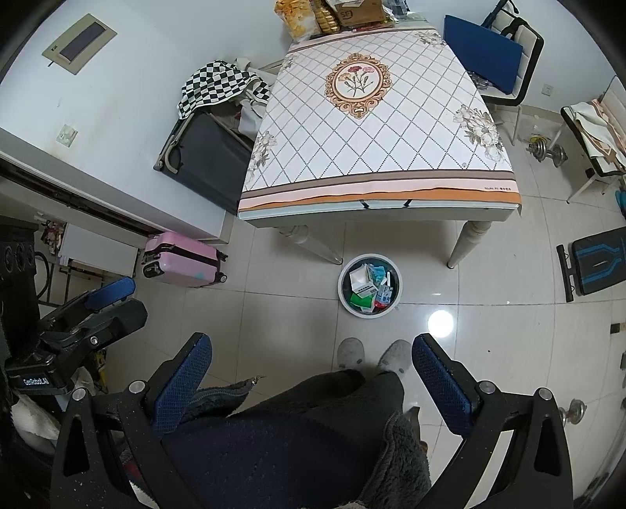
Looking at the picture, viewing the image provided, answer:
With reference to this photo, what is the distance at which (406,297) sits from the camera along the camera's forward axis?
1.03 meters

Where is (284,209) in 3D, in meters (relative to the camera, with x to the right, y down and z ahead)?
(-0.059, -0.129, 0.539)

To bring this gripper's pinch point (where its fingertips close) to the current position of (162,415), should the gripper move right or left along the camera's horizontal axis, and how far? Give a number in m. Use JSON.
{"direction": "left", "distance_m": 0.053}

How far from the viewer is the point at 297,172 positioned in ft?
1.79

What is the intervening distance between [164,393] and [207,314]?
1.54 m

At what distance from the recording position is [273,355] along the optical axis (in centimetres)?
121.5

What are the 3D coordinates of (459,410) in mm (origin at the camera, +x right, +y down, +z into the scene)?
(54, 52, 63)

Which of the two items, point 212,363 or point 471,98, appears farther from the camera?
point 212,363

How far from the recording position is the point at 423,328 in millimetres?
970

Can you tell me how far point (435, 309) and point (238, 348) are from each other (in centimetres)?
107.4

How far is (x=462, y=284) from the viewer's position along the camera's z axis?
94.0 centimetres

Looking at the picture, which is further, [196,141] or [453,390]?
[196,141]

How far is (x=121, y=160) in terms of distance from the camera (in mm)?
771

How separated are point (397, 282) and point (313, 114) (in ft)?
2.06

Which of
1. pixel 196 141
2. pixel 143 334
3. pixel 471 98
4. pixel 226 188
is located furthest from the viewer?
pixel 143 334

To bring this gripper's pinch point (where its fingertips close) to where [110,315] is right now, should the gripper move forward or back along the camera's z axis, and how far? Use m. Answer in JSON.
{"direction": "back", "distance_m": 0.034}

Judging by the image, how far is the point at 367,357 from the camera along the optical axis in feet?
3.40

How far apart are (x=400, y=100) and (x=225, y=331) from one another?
1.43 meters

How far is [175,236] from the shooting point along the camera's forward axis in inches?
44.25

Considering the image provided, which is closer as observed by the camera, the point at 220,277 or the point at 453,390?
the point at 453,390

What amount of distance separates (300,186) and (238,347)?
109.0cm

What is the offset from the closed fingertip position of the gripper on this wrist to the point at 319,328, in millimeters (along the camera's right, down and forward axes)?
(45, 270, 1024)

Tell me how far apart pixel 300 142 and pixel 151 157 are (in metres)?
0.87

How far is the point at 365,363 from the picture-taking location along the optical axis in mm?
1030

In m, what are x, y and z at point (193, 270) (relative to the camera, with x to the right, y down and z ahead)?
(-0.646, 0.024, 1.224)

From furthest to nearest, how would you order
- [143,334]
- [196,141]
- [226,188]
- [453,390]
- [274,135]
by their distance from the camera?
[143,334], [226,188], [196,141], [274,135], [453,390]

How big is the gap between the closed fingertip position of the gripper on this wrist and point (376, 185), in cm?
40.9
